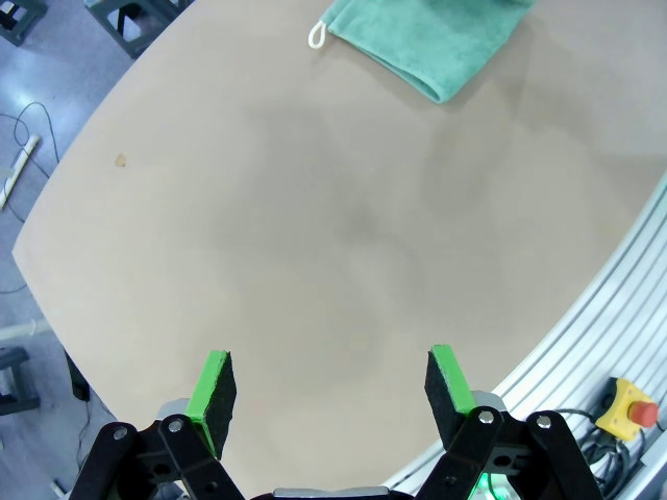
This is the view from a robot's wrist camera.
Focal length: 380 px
(1) Depth-wise, which is further back, the spot at (x=310, y=284) or the spot at (x=36, y=407)?
Solution: the spot at (x=36, y=407)
(2) Say how far the spot at (x=394, y=216) is from the spot at (x=310, y=284). (Unit: centimeters)
Solution: 10.9 centimetres
(3) What distance is the spot at (x=201, y=75) from the camera at? (Unit: centimeters)
Solution: 40.0 centimetres
